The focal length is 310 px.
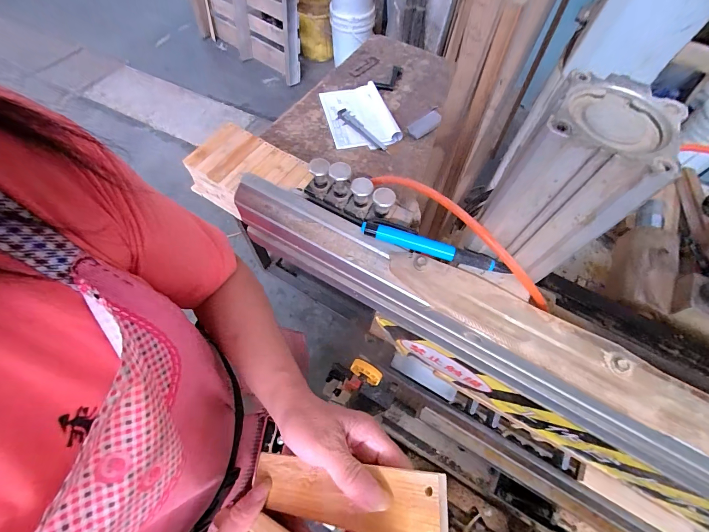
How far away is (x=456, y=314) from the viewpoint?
9.73 inches

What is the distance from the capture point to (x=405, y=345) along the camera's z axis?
0.36 metres

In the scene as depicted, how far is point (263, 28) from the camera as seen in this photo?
2.11 meters

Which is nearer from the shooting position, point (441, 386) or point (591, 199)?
point (591, 199)

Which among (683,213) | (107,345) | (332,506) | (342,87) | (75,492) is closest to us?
(75,492)

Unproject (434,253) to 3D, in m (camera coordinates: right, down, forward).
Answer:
(0.067, -0.010, 0.262)

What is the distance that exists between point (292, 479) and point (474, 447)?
407 mm

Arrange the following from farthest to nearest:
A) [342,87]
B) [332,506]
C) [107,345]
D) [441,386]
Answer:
1. [342,87]
2. [441,386]
3. [332,506]
4. [107,345]

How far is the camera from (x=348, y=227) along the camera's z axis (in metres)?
0.28

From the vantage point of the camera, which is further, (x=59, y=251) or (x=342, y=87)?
(x=342, y=87)

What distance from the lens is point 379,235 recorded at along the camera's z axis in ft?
0.87

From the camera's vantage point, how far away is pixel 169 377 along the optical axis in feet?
0.81

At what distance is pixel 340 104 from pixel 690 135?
228.1 centimetres

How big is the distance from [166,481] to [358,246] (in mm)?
219

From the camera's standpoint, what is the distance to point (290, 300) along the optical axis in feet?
4.86

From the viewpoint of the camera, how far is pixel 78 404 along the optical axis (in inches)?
7.45

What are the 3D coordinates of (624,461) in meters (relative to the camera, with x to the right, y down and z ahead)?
(0.251, 0.181, 0.290)

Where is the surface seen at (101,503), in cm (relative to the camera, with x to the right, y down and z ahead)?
(-14.4, 13.5, 17.8)

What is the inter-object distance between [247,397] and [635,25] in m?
0.81

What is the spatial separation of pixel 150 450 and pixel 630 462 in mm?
395

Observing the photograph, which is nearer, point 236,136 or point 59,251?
point 59,251

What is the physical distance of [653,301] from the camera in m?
0.47
